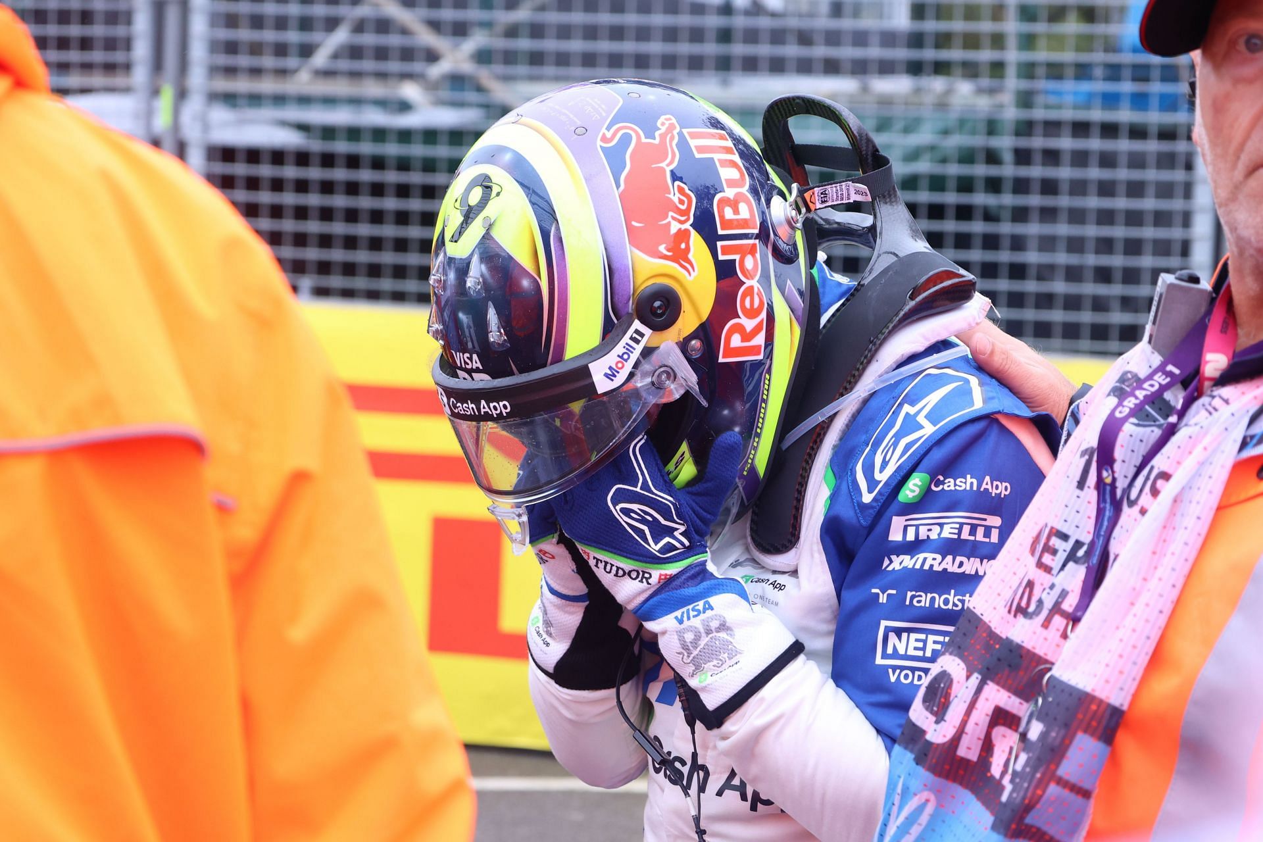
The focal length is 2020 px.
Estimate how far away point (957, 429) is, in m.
1.276
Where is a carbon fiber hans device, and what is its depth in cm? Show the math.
Position in the image: (868, 304)
Edge pixels: (789, 550), (860, 123)
Size in pixels = sqrt((860 - 789)^2 + (550 - 123)^2) = 433 px
Actual size ≈ 29.4 cm
Depth = focal length * actual size / size in pixels = 2020 * 29.4 / 433 = 137.2 cm
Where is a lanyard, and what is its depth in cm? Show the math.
Position in the image: (1137, 398)
Edge pixels: (1071, 620), (1228, 287)
Size in pixels = sqrt((1228 - 1071)^2 + (620 - 287)^2) = 368 px
Actual size ≈ 20.7 cm
Depth = focal length * actual size / size in pixels = 2020 * 20.7 / 368 = 113.6 cm
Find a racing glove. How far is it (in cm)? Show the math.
Position in the image: (679, 575)
Edge pixels: (613, 461), (749, 696)
Size in pixels = sqrt((749 - 613)^2 + (696 - 461)^2) = 272 px
Actual size ≈ 17.6 cm
Depth = focal length * actual size / size in pixels = 2020 * 17.6 / 272 = 130.7 cm
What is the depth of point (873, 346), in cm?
134.4
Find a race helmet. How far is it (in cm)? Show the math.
Position in the image: (616, 292)
Edge pixels: (517, 538), (672, 87)
Size in pixels = sqrt((672 - 517)^2 + (538 - 87)^2) = 477 px
Actual size ≈ 31.4 cm
Depth = focal length * actual size / size in pixels = 2020 * 31.4 / 477 = 133.0 cm
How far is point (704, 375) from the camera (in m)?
1.358
